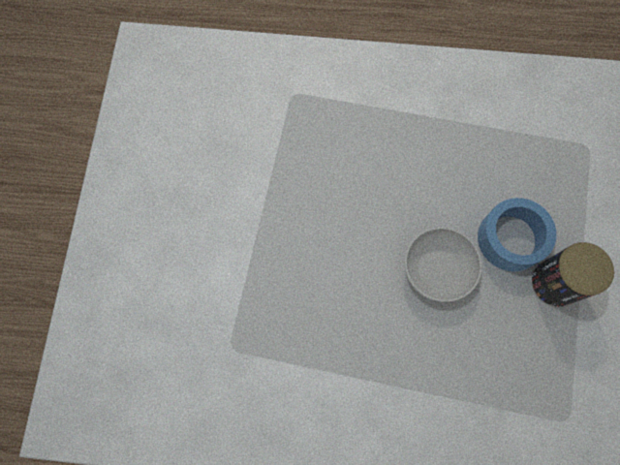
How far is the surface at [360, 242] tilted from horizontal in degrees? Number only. 0
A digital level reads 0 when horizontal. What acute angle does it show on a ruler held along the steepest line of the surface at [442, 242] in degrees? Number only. 40
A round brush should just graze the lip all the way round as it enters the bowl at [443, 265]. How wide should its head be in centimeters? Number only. 10.9
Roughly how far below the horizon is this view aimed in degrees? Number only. 74
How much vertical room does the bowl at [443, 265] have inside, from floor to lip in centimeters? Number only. 3.5
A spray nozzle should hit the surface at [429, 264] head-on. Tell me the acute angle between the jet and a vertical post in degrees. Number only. 0
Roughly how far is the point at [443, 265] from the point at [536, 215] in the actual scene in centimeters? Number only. 15.9
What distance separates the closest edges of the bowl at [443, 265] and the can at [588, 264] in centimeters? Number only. 8.7
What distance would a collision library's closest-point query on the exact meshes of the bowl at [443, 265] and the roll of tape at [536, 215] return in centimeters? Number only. 1.8
